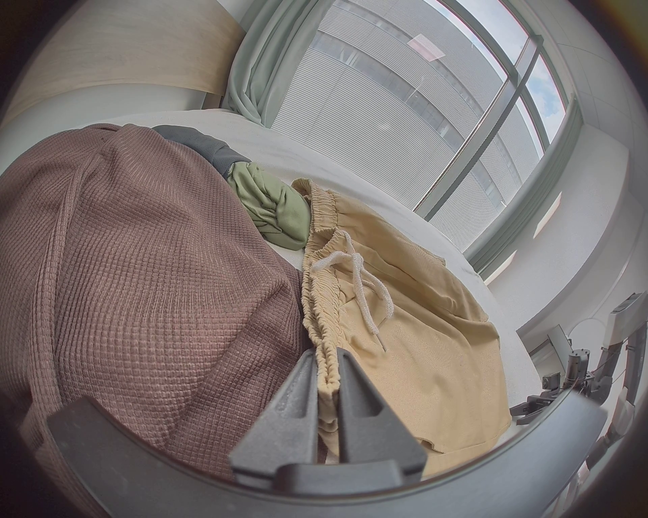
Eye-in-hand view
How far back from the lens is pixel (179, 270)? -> About 6.8 centimetres
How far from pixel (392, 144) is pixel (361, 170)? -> About 28.8 centimetres
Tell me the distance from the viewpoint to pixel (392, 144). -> About 102.3 centimetres
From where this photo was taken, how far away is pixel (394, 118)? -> About 91.1 centimetres
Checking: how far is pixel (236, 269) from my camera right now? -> About 9.1 centimetres
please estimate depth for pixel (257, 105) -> About 72.0 centimetres
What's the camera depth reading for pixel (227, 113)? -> About 61.1 centimetres
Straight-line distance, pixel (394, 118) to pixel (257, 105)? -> About 85.2 centimetres
